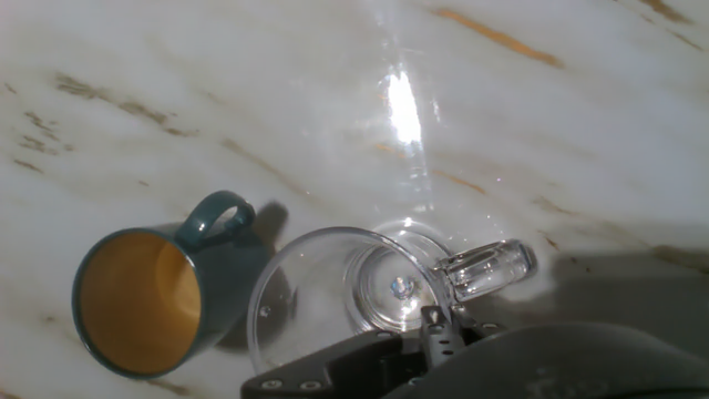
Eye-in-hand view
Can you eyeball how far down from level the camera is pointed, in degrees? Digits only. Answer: 77
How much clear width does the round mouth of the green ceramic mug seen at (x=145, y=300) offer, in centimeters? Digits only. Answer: 8.0
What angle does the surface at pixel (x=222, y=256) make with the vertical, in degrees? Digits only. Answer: 2
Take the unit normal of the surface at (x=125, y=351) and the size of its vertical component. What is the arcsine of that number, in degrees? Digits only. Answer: 0
